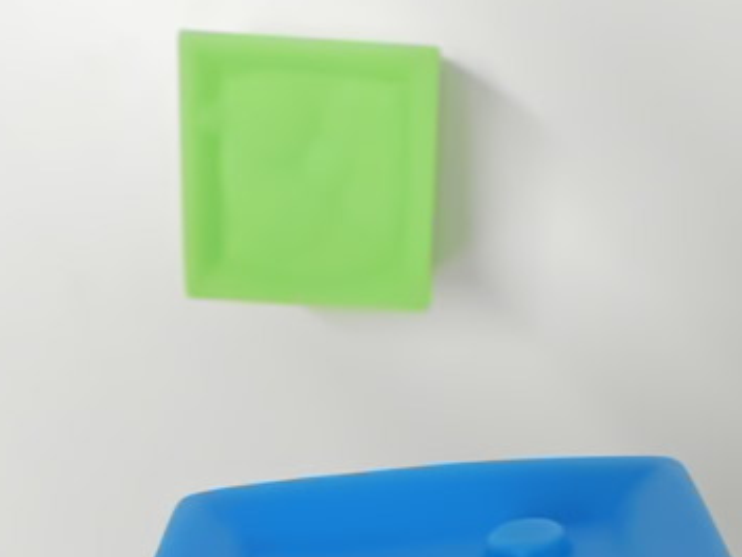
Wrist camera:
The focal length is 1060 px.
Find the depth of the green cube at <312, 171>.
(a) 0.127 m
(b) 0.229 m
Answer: b
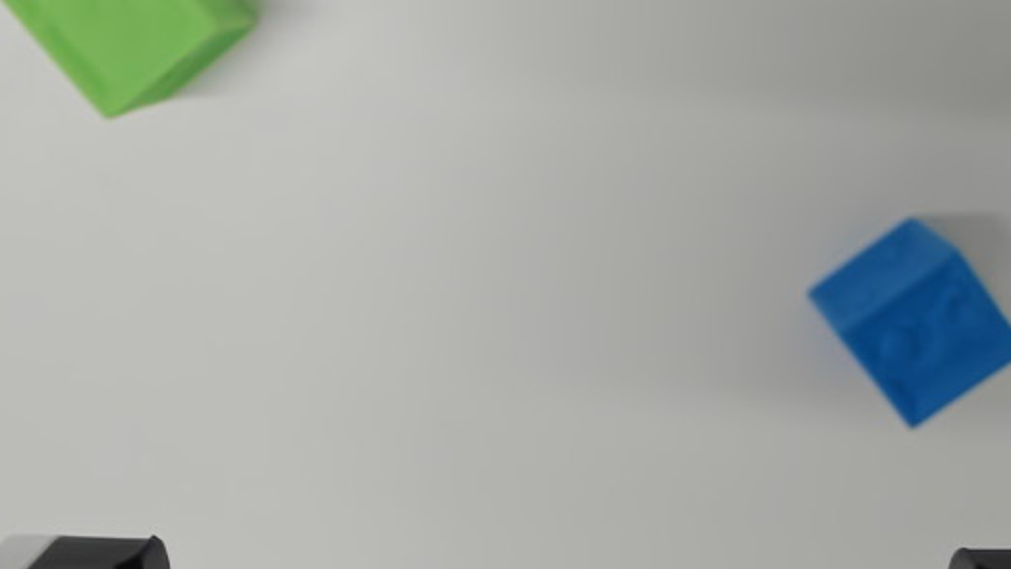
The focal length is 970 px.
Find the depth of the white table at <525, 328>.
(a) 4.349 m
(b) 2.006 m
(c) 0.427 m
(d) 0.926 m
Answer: c
